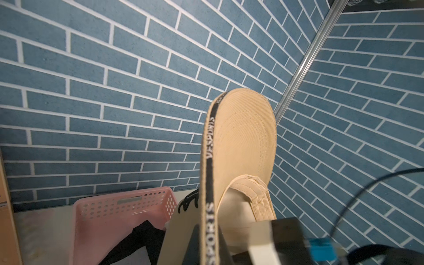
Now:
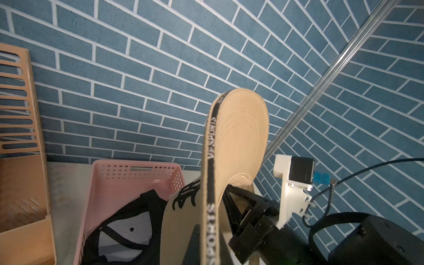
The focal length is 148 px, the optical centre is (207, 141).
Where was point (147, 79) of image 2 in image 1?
[128, 105]
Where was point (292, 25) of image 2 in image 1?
[258, 44]
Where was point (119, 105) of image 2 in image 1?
[99, 136]
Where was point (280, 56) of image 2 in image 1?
[252, 71]
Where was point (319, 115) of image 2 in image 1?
[292, 118]
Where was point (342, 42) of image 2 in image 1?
[300, 55]
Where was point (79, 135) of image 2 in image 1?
[54, 175]
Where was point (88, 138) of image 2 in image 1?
[65, 177]
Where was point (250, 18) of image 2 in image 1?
[223, 41]
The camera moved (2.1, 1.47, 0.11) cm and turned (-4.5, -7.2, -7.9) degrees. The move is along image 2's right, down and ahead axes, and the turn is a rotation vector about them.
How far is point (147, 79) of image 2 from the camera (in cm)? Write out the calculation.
Same point in image 1: (128, 105)
Lens distortion: small
With the camera's turn undone = (128, 105) rotated by (4.5, 7.2, 7.9) degrees = (155, 86)
Parallax in x = 155 - 147 = 8 px, too small to triangulate
Estimated depth ≈ 39.2 cm
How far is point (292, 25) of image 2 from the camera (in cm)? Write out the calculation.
Same point in image 1: (258, 44)
Lens distortion: small, but non-square pixels can throw off triangulation
Estimated depth ≈ 43.2 cm
